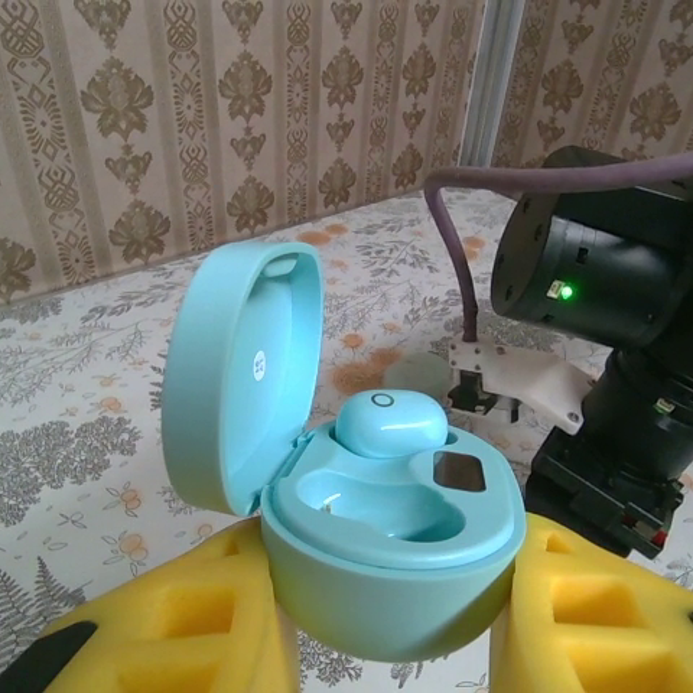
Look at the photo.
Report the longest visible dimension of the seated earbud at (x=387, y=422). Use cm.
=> 2
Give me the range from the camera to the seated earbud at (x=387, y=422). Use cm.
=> 10
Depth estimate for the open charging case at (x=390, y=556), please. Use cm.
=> 7
